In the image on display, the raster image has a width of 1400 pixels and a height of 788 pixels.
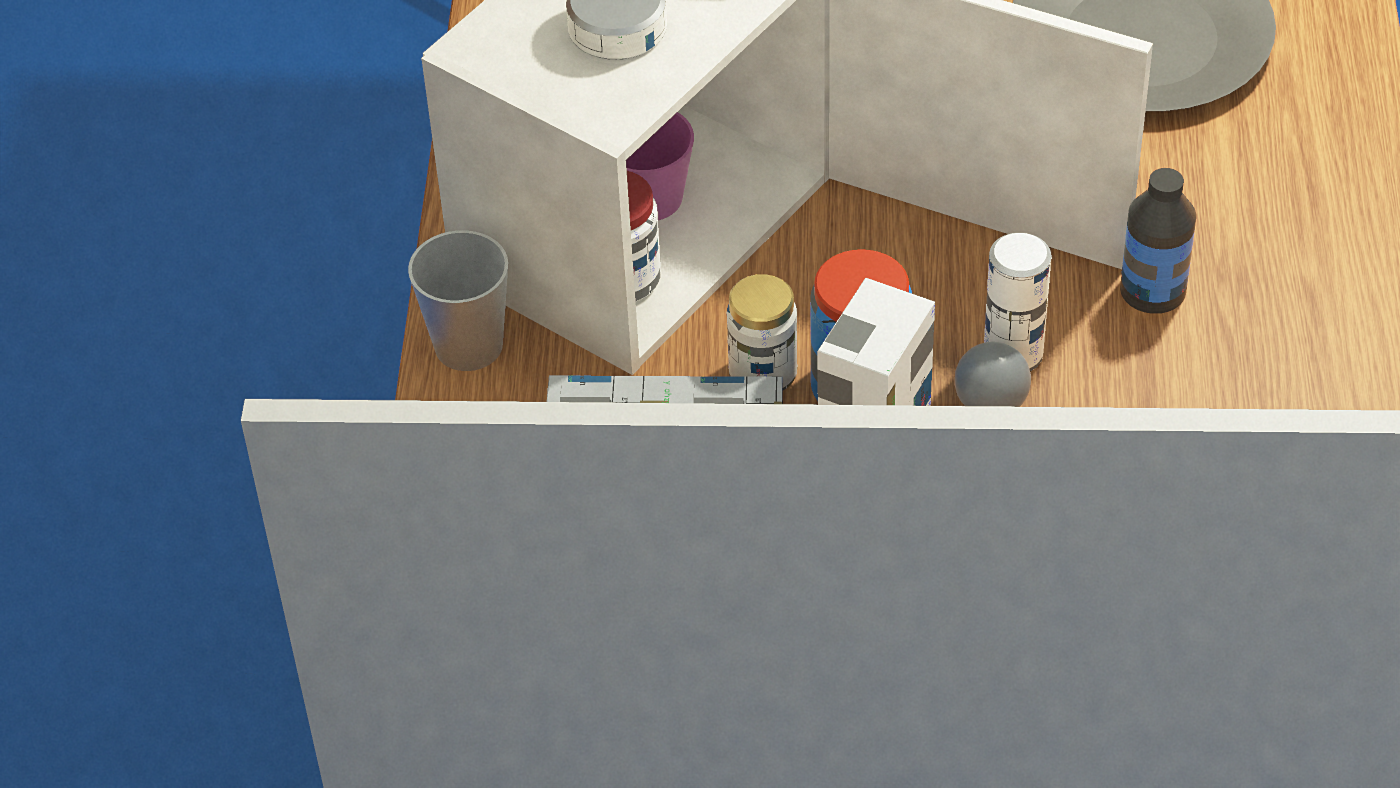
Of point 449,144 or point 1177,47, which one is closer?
point 449,144

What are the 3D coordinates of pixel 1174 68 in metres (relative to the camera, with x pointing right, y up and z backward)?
(0.461, 0.316, -2.891)

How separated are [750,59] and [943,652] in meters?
0.765

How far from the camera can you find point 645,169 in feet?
9.182

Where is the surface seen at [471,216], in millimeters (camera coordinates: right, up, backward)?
(-204, 158, -2654)

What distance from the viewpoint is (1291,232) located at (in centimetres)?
274.7

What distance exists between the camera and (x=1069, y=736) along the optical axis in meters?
2.267

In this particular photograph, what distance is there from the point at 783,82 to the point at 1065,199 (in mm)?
283

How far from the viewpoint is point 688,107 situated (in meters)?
2.865

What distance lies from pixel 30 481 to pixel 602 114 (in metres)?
1.576

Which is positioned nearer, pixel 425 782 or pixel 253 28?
pixel 425 782

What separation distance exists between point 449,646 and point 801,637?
0.860 feet

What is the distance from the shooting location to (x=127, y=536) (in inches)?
147.68

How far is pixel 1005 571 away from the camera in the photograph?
6.945 feet

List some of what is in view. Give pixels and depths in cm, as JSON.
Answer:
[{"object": "jar", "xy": [762, 329], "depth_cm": 256.6}, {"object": "bottle", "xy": [1158, 245], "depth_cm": 261.9}]

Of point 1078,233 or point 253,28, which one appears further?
point 253,28

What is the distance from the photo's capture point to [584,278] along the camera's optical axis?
2603 mm

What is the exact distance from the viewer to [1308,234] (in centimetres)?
274.4
